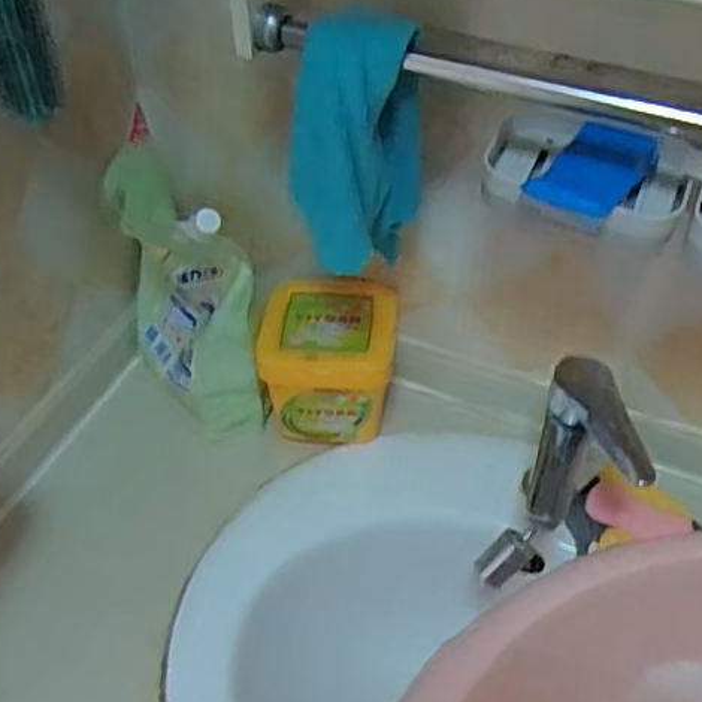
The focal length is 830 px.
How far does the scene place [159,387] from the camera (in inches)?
31.08

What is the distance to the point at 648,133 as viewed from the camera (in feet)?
1.78

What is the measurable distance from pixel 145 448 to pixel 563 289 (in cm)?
39.8

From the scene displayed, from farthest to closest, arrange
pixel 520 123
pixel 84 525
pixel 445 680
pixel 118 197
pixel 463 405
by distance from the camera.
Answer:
pixel 463 405 > pixel 84 525 > pixel 118 197 > pixel 520 123 > pixel 445 680

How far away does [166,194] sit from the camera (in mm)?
718

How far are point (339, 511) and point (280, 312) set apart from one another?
0.599 ft

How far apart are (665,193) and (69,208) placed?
47.4cm

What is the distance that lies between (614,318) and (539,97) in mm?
239

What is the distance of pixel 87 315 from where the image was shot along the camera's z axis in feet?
2.52

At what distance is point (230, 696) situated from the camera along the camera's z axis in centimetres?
62.6

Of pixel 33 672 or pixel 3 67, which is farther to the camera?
pixel 33 672

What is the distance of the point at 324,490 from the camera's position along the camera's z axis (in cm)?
73.0

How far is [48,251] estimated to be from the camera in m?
0.71

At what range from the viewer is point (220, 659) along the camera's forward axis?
636 millimetres

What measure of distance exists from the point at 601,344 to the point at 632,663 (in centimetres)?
26.7

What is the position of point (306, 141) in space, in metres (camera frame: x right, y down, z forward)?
(-0.028, -0.133, 0.528)

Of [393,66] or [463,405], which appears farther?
[463,405]

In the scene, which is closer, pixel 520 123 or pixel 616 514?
pixel 520 123

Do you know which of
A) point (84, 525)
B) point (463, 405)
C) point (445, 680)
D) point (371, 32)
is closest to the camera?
point (445, 680)

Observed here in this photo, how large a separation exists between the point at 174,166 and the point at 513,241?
305 millimetres

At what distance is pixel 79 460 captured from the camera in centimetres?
75.1

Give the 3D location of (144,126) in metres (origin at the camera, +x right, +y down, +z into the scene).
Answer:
(-0.171, -0.185, 0.684)

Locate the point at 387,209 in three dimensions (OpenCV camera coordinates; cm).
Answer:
(2.6, -10.3, 60.8)
